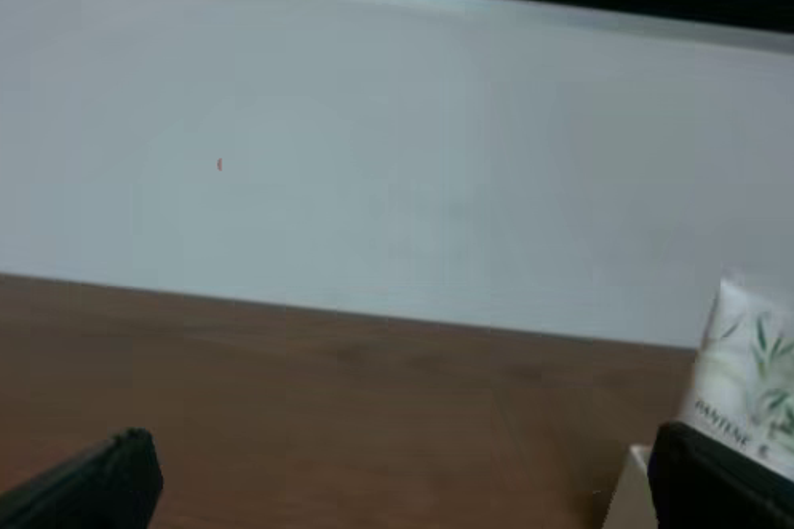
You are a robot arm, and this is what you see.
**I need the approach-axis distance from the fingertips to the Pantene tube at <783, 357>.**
12.6 cm

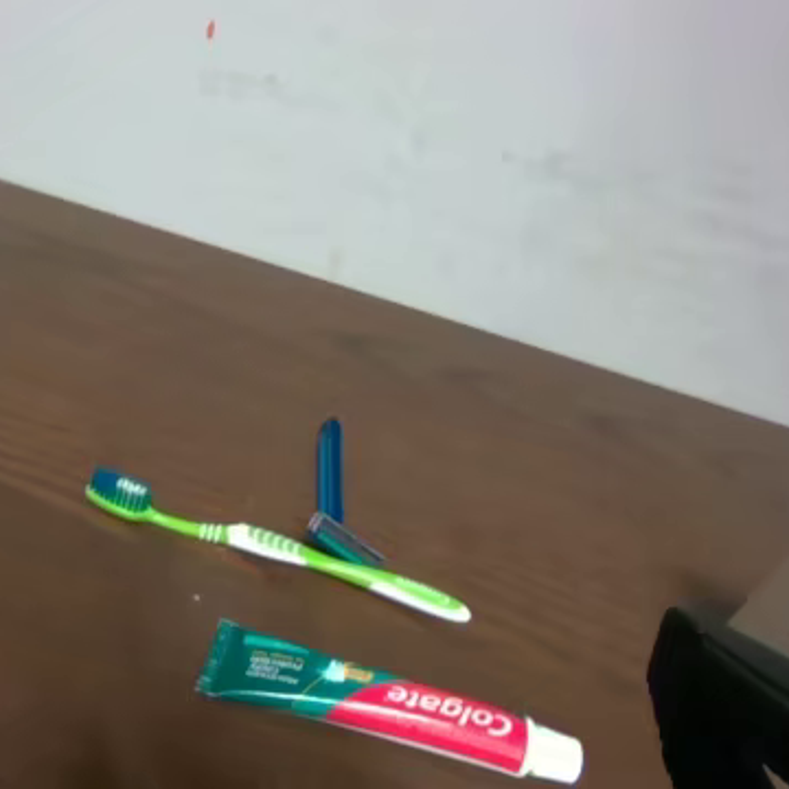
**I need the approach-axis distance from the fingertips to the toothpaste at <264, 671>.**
12.4 cm

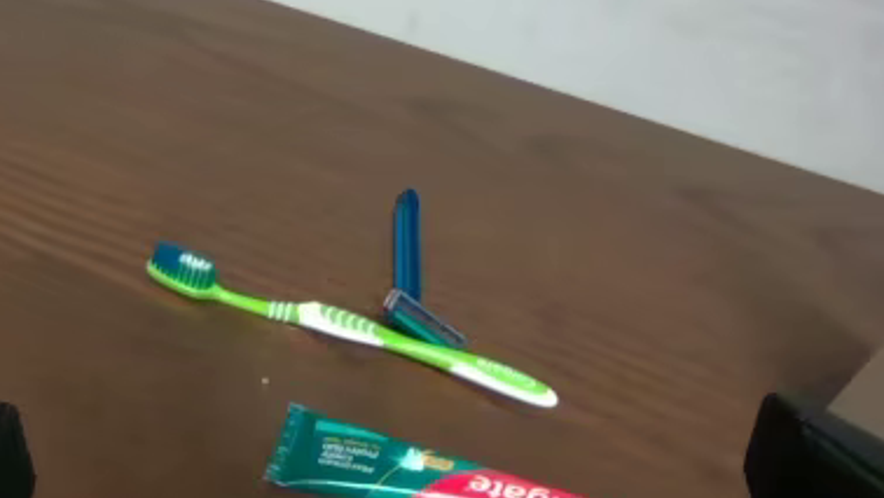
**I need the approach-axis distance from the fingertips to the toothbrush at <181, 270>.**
20.5 cm

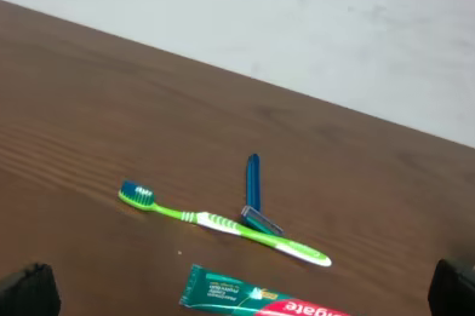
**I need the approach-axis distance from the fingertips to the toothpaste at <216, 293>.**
12.5 cm

